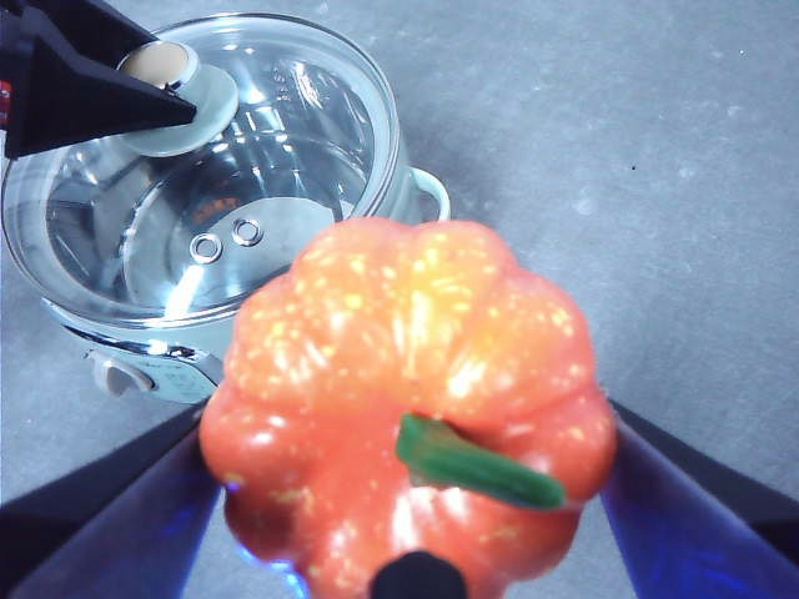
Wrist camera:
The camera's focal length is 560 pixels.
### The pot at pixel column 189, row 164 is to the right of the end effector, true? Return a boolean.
False

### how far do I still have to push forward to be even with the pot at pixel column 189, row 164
33.1 centimetres.

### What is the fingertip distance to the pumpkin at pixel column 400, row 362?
4.8 centimetres.

